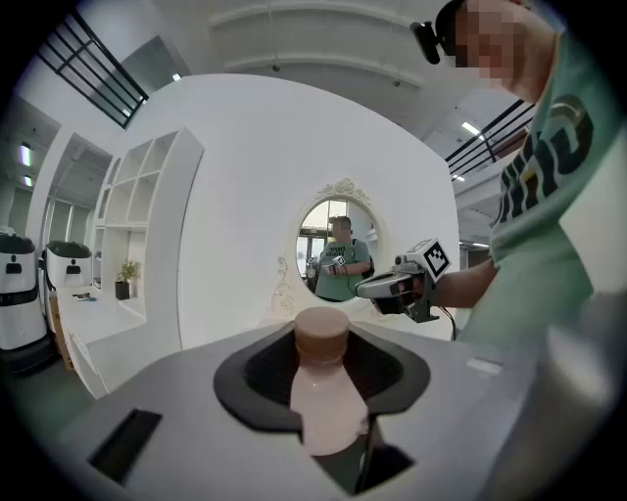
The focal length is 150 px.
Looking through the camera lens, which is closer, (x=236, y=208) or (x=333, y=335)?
(x=333, y=335)

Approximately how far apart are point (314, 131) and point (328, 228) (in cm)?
68.4

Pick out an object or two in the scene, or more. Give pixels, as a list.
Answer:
- small pale pink bottle (324, 403)

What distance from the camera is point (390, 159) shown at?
83.7cm

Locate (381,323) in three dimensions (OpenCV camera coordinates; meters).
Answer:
(0.361, 0.400, 0.717)

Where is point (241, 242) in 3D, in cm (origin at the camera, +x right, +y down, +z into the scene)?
(-41.3, -4.4, 77.9)

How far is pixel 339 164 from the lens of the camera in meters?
0.820

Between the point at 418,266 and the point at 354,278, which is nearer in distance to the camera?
the point at 418,266

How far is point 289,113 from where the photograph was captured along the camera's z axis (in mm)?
850

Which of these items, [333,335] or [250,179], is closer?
[333,335]

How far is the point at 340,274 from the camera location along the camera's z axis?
0.763 m

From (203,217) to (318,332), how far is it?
40.47 inches

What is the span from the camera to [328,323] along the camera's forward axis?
0.279ft

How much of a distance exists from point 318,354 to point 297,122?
4.034 ft

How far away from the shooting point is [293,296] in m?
0.728

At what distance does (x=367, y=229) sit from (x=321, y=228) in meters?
0.263

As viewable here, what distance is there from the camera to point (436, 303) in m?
0.244

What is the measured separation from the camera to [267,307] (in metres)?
0.757
